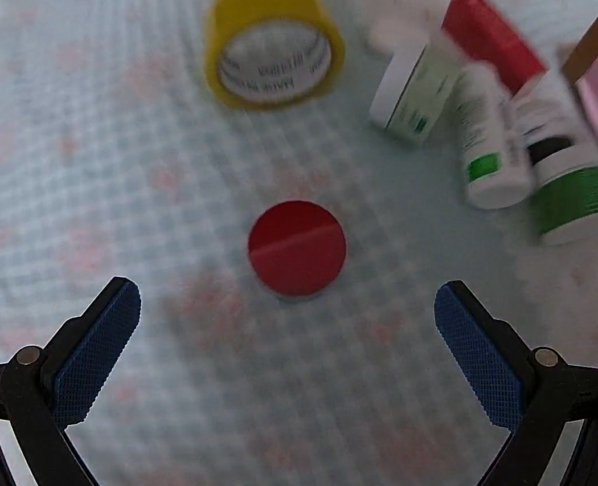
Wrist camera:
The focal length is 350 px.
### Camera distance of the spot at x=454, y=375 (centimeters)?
About 20.6 centimeters.

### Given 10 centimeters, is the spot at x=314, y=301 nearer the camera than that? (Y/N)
N.

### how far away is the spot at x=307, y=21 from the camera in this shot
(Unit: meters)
I'd estimate 0.185 meters.

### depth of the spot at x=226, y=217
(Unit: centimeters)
Depth: 22.8 centimeters.

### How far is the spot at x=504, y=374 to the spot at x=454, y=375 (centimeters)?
My estimate is 15.5 centimeters.

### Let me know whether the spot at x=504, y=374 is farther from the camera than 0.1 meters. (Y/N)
N.

